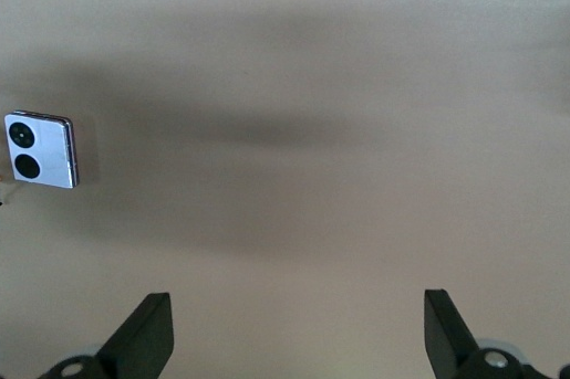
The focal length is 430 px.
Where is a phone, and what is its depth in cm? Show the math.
Position in the image: (40, 139)
Opposite edges: (37, 112), (46, 184)
Apparent span = √((46 − 37)² + (184 − 112)²) = 73 px
True span ≈ 8.7 cm
Distance = focal length × true span / apparent span = 430 × 8.7 / 73 = 51.2 cm
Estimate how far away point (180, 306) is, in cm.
56.8
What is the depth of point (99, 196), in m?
0.523
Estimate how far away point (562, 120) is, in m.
0.411
